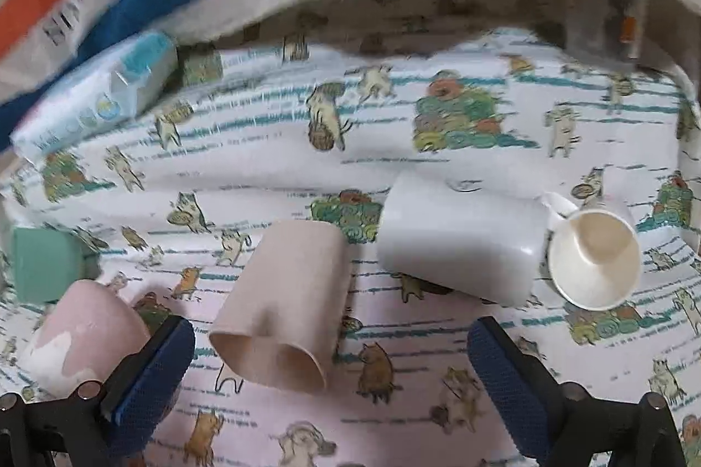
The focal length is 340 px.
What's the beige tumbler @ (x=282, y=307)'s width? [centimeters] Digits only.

7.2

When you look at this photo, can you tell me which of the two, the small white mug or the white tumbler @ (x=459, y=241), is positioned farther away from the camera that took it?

small white mug

